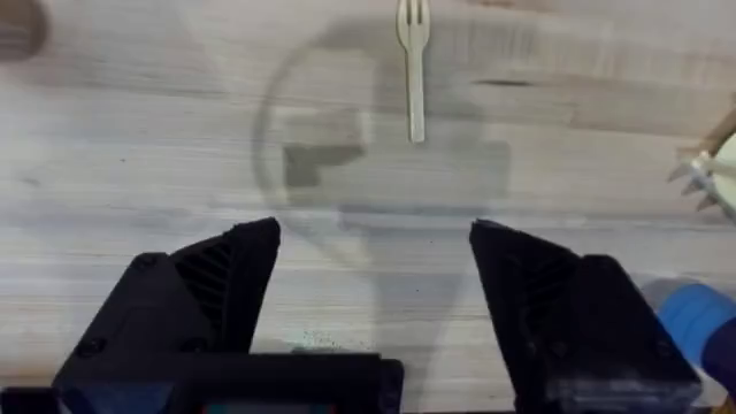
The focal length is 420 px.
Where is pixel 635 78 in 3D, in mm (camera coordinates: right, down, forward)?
(228, -107, 366)

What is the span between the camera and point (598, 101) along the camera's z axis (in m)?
0.368

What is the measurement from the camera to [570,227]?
401 mm

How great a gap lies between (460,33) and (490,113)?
0.070 metres

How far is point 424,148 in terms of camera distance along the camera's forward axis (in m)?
0.361

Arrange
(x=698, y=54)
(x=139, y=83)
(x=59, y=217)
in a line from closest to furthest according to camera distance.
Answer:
(x=139, y=83) < (x=59, y=217) < (x=698, y=54)

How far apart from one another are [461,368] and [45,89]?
441mm

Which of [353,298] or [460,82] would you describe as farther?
[353,298]

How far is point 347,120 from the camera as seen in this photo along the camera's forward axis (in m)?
0.346

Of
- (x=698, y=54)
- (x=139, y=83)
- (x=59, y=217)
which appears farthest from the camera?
(x=698, y=54)

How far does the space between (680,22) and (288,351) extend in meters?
0.456

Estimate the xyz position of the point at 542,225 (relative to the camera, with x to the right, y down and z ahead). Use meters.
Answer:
(0.160, 0.024, 0.398)

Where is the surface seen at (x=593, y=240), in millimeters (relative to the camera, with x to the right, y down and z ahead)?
(215, 39, 409)

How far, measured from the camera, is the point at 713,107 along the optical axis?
15.07 inches

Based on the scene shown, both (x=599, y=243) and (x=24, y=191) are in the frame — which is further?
(x=599, y=243)

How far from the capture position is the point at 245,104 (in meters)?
0.332

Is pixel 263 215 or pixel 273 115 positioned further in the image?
pixel 263 215

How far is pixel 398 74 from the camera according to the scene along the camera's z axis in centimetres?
34.0

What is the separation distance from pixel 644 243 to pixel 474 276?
0.175 meters

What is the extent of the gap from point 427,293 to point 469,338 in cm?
7.2

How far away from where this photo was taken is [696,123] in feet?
1.264

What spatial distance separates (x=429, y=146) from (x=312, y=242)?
13.2 cm

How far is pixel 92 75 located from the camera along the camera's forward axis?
313 mm
